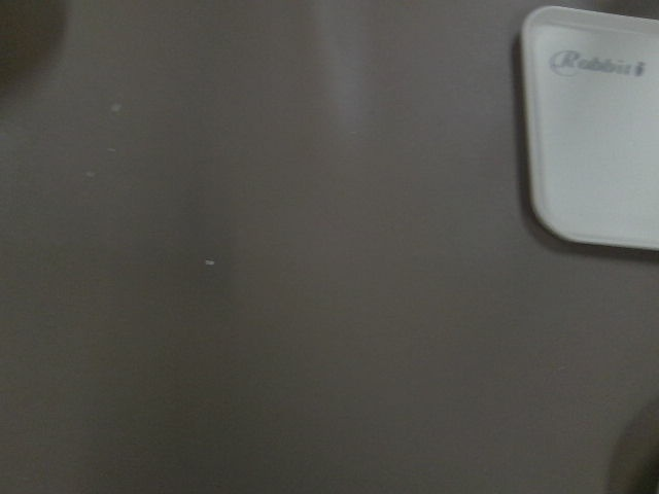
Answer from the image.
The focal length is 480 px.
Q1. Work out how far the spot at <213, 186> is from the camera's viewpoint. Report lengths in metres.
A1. 0.375 metres

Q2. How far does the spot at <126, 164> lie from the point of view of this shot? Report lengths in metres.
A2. 0.376 metres

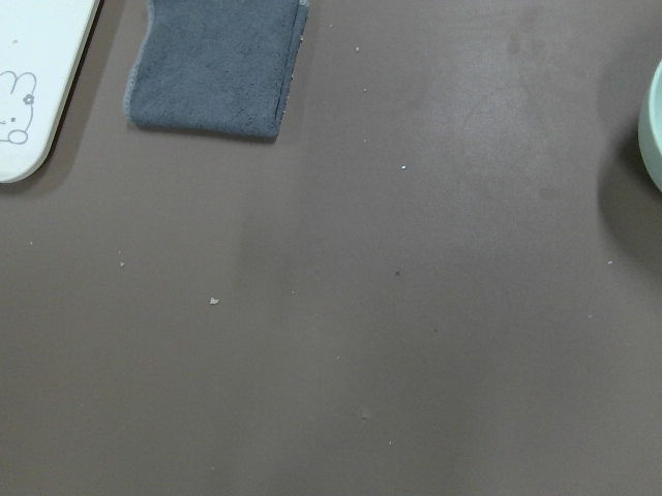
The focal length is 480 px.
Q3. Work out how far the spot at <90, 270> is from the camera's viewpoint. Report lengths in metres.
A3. 0.356 metres

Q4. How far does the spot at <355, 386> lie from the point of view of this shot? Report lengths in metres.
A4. 0.310 metres

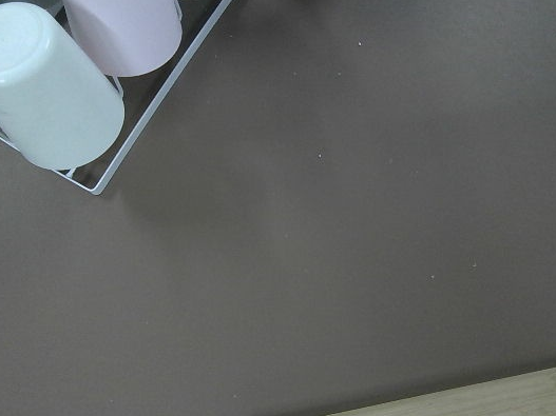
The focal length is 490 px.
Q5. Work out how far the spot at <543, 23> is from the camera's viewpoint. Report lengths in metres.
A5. 0.450 metres

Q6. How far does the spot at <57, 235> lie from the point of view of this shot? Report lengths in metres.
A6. 0.389 metres

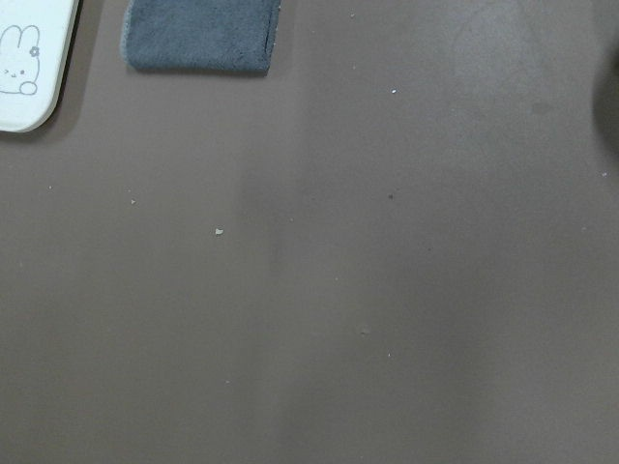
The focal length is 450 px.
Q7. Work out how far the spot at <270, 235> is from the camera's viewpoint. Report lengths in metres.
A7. 0.327 metres

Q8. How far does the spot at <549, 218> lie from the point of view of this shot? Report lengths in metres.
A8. 0.287 metres

